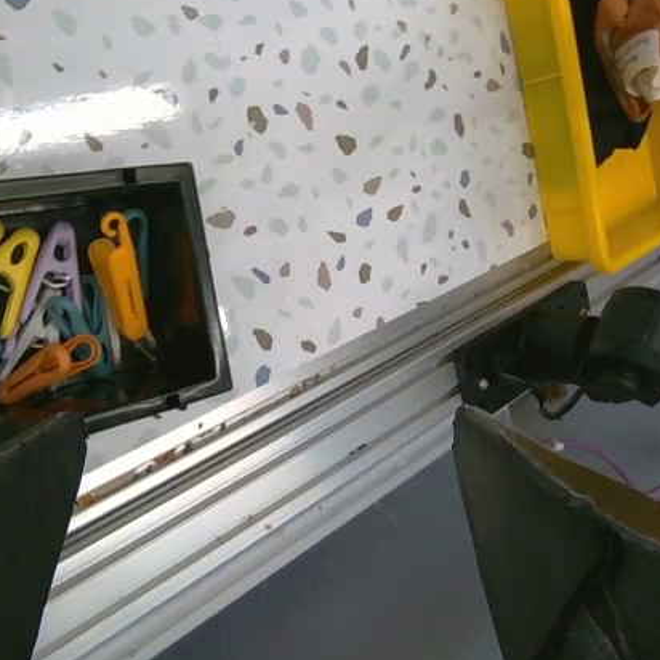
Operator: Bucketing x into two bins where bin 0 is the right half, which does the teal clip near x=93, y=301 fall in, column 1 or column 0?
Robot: column 1
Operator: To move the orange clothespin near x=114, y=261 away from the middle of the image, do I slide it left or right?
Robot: left
